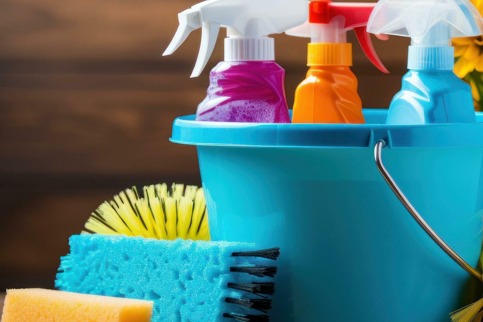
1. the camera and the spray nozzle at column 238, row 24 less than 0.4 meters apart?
No.
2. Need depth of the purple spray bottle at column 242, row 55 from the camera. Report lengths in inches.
38.8 inches.
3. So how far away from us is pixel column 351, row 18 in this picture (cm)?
99.9 centimeters.
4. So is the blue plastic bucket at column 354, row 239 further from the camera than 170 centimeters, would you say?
No.
